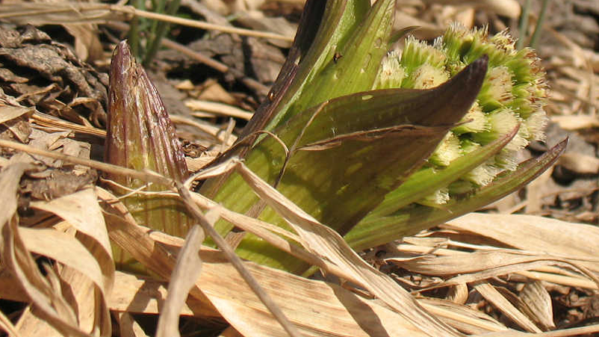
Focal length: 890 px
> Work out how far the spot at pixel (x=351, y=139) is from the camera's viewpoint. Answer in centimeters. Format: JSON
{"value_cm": 24.1}
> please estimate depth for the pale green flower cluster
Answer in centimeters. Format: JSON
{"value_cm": 25.2}
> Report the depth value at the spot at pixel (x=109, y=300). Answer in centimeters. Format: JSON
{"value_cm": 24.2}
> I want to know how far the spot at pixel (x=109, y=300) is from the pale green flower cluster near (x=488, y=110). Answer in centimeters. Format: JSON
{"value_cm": 11.8}
